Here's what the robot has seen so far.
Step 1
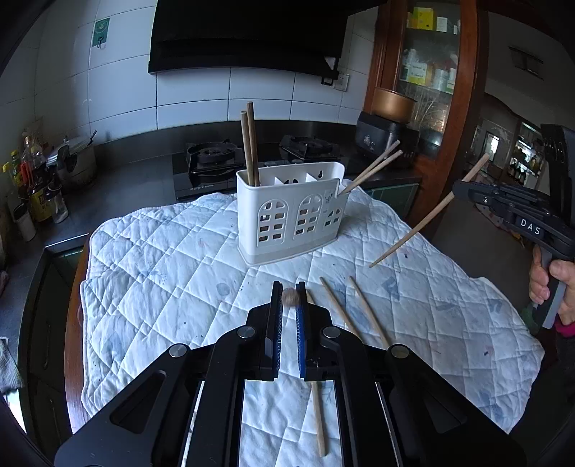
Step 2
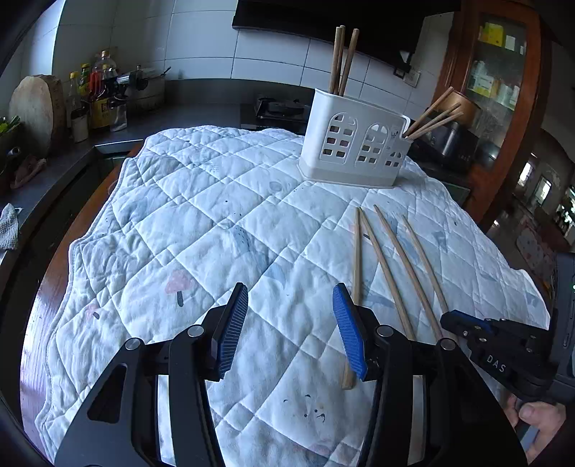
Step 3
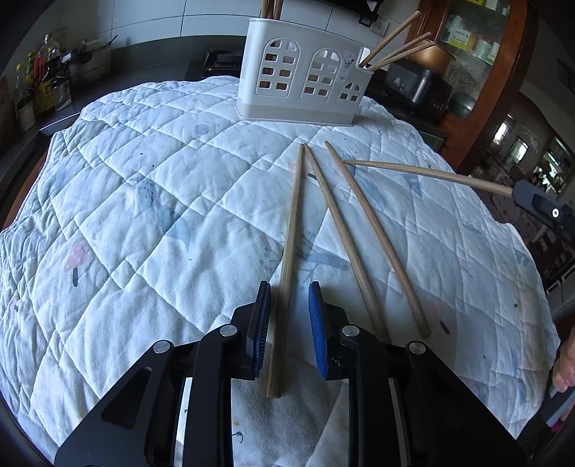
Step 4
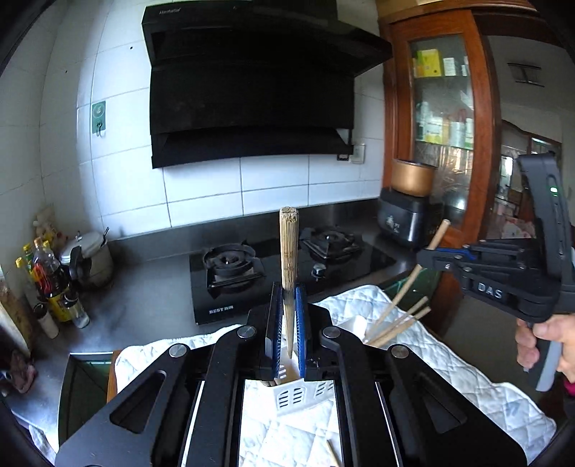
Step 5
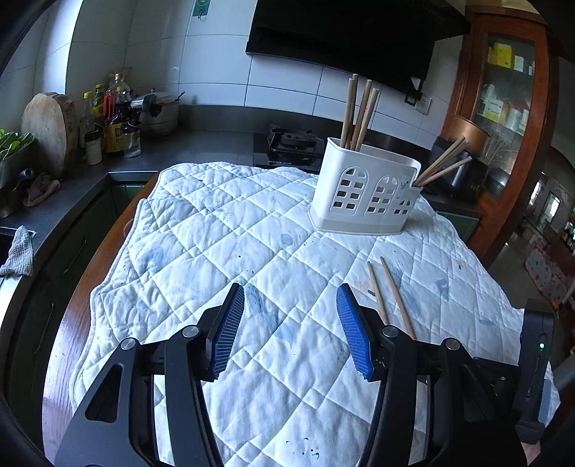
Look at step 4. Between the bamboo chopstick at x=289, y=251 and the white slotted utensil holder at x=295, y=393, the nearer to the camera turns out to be the bamboo chopstick.
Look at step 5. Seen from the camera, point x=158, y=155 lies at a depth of 22.8 inches.
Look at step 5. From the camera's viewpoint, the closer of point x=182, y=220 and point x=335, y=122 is point x=182, y=220.
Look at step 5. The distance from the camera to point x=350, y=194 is 13.0 inches.
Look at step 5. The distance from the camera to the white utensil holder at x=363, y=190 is 12.8 inches.
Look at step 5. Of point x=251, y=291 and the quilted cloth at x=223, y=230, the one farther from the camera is the quilted cloth at x=223, y=230.
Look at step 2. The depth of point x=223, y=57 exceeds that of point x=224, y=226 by 19.3 inches.
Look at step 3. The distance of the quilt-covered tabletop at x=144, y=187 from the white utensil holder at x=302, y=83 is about 8.9 inches.
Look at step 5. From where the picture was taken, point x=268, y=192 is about 17.2 inches away.
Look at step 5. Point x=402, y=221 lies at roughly 15.4 inches from the camera.
